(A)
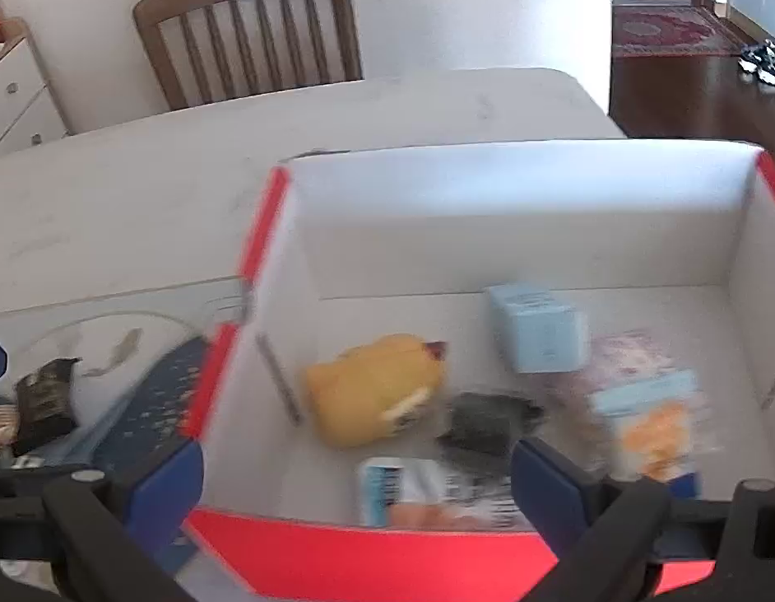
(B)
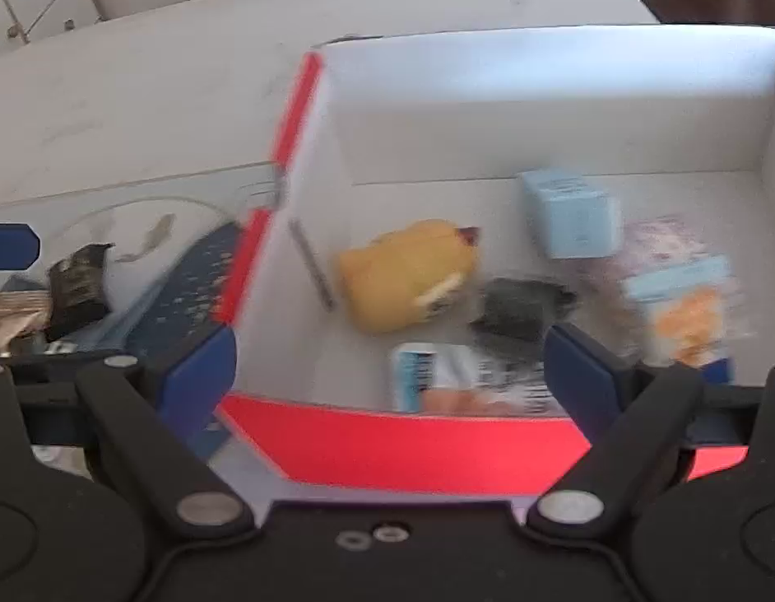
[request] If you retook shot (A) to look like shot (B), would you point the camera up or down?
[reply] Down.
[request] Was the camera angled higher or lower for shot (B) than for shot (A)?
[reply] Lower.
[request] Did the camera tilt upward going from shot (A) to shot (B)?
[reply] No.
